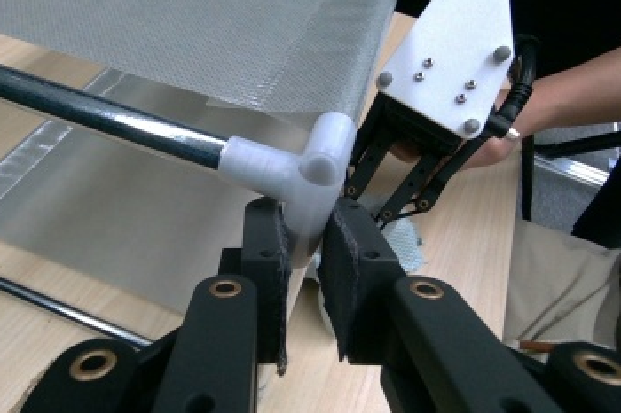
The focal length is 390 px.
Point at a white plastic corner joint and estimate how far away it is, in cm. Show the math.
Pixel: (300, 179)
Edges: (225, 150), (336, 197)
Span in pixels = √((336 - 225)² + (197 - 150)²) = 121 px
Actual span ≈ 2.9 cm
Depth = focal length · actual span / span in pixels = 390 · 2.9 / 121 = 9.3 cm
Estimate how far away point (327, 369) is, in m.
0.256
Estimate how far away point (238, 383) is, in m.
0.050
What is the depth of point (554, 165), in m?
1.320
